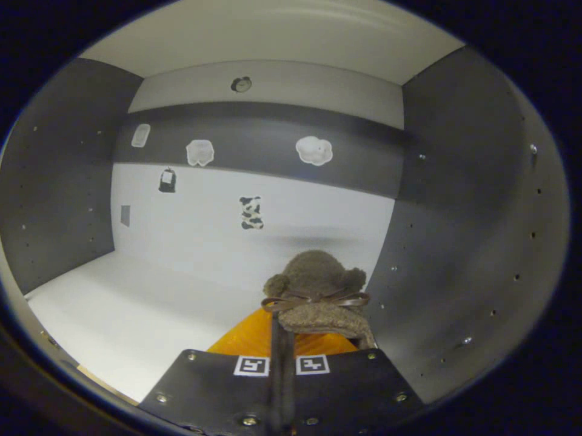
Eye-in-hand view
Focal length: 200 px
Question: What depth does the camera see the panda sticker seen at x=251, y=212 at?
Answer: Its depth is about 25.2 centimeters.

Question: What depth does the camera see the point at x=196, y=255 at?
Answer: Its depth is about 26.7 centimeters.

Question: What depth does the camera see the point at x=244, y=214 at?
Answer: Its depth is about 25.3 centimeters.

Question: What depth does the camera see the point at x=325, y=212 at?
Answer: Its depth is about 25.0 centimeters.

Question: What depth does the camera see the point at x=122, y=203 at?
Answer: Its depth is about 25.2 centimeters.

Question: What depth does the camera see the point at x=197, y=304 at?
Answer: Its depth is about 23.2 centimeters.

